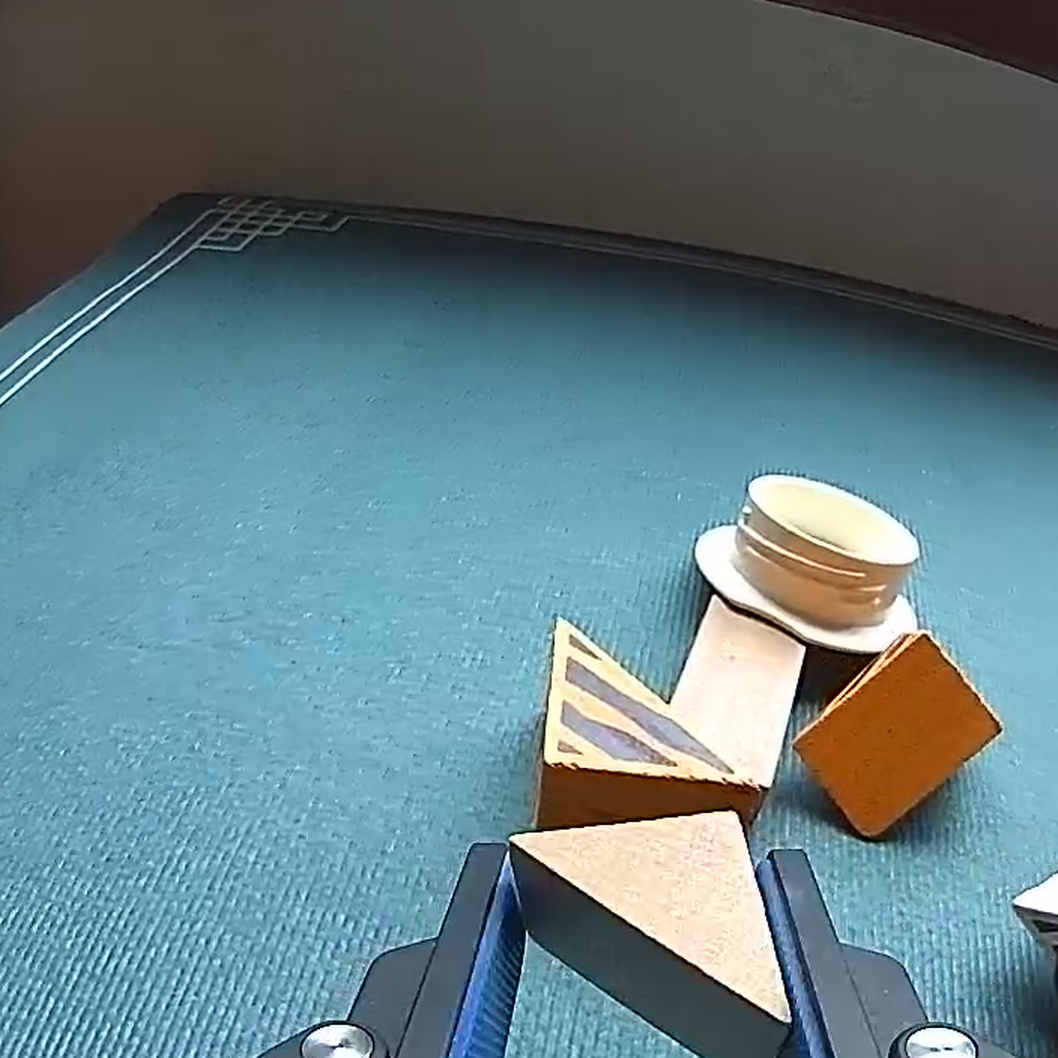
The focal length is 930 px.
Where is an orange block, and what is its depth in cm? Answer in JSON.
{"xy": [909, 723], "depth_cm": 20.1}
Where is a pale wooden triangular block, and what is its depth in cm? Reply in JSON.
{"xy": [649, 905], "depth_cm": 10.0}
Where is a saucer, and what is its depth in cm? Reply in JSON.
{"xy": [717, 553], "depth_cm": 25.1}
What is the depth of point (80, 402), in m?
0.29
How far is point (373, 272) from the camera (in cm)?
40.5
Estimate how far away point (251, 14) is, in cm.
39.8
